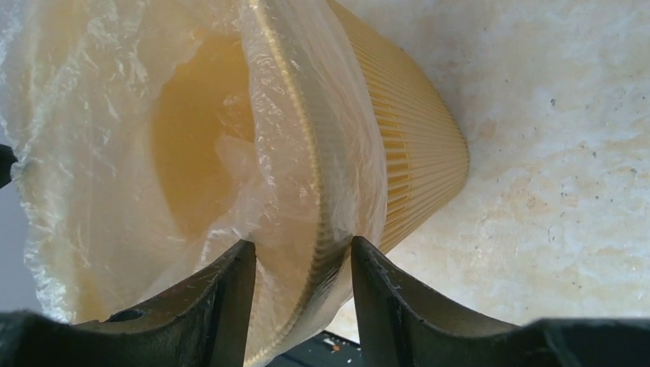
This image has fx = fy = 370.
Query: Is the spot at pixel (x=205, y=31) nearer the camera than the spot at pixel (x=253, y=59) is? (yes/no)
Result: No.
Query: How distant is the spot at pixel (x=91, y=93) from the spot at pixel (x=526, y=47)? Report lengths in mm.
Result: 356 millimeters.
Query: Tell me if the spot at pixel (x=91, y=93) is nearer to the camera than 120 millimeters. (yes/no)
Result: No.
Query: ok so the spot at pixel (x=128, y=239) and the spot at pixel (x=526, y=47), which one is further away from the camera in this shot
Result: The spot at pixel (x=526, y=47).
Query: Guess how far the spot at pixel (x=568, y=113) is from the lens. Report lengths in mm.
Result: 329 millimeters.
